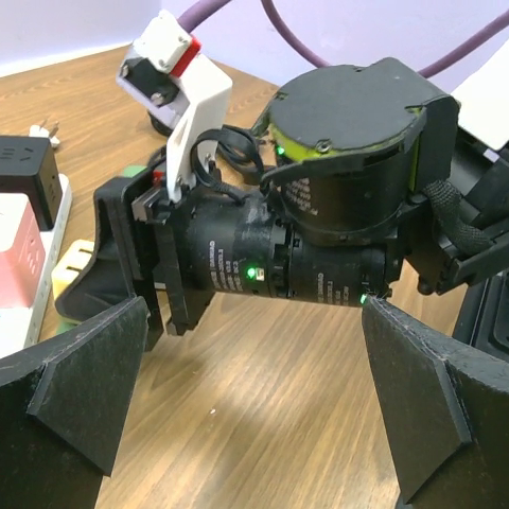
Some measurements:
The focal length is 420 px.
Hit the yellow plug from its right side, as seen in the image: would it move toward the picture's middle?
no
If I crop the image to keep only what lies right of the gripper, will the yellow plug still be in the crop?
no
